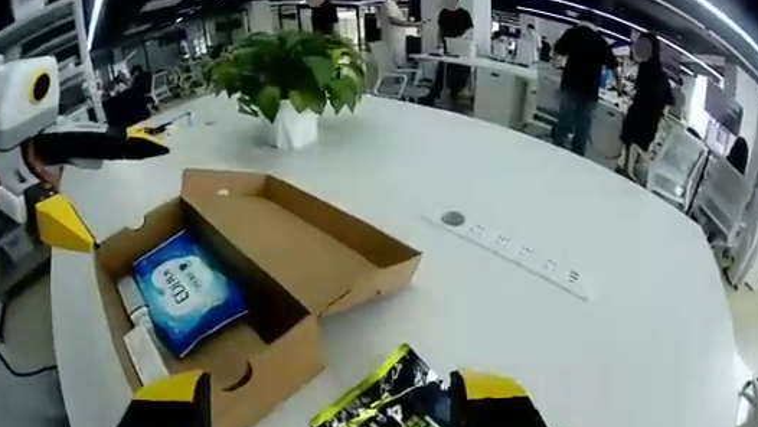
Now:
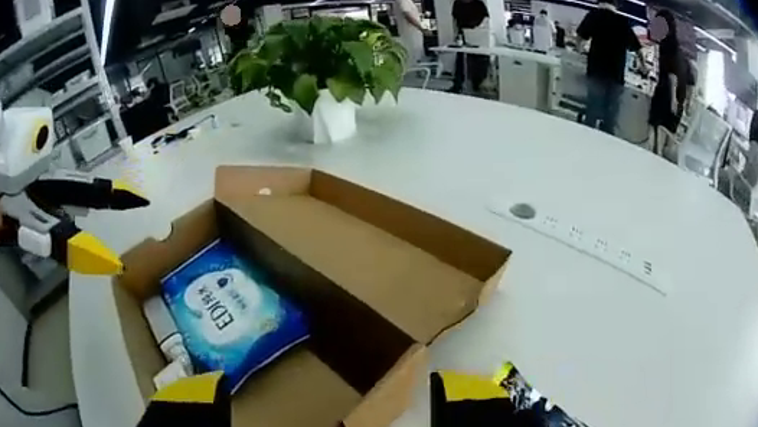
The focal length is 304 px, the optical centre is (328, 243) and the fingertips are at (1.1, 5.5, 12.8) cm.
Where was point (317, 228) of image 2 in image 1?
[262, 226]
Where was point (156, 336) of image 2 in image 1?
[126, 308]
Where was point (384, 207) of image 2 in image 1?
[322, 211]
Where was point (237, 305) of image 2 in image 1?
[192, 285]
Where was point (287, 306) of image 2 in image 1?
[232, 288]
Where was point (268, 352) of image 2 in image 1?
[214, 323]
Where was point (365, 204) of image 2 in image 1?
[307, 207]
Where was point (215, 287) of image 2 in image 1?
[177, 271]
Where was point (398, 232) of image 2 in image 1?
[332, 233]
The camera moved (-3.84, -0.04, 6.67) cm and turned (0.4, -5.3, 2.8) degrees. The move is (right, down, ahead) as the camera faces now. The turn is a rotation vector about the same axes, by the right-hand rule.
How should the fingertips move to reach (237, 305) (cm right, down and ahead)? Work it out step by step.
In image 1: (192, 285)
Lens distortion: too large to triangulate
Depth ≈ 28.2 cm
Right of the camera ≈ -8.9 cm
Down from the camera ≈ 6.0 cm
From the fingertips = (right, down, depth) - fingertips = (-8.9, 6.0, 28.2) - (1.1, 5.5, 12.8) = (-10.0, 0.5, 15.4) cm
Between the fingers? no
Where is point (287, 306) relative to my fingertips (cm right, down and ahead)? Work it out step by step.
In image 1: (232, 288)
Lens distortion: too large to triangulate
Depth ≈ 26.8 cm
Right of the camera ≈ -3.7 cm
Down from the camera ≈ 5.7 cm
From the fingertips = (right, down, depth) - fingertips = (-3.7, 5.7, 26.8) - (1.1, 5.5, 12.8) = (-4.8, 0.2, 14.0) cm
Between the fingers? no
